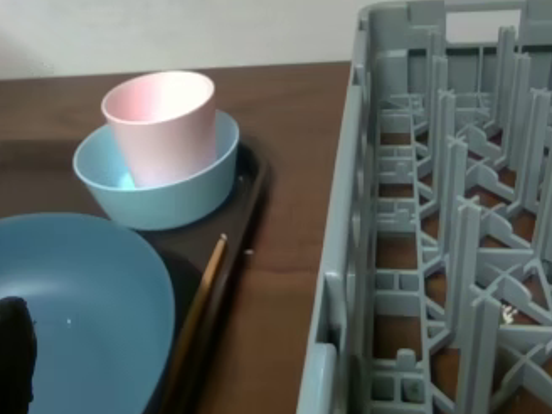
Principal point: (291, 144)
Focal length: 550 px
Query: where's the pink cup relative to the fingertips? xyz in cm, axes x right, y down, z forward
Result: (-7.9, -4.4, 24.7)
